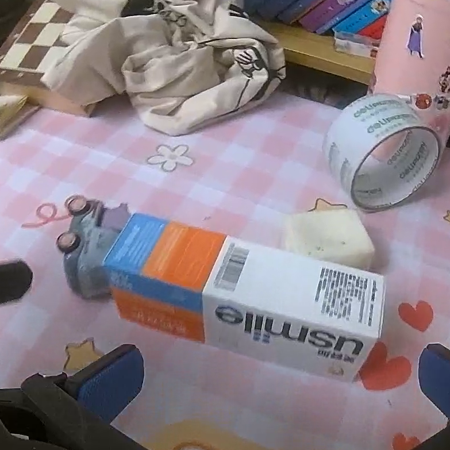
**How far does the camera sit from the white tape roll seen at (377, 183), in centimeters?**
34.9 cm

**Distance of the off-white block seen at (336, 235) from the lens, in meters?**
0.273 m

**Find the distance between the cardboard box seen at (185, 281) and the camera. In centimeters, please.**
20.9 cm

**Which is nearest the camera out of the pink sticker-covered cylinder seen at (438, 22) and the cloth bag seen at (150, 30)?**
The pink sticker-covered cylinder

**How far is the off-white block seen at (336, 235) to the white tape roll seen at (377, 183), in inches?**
3.9 in

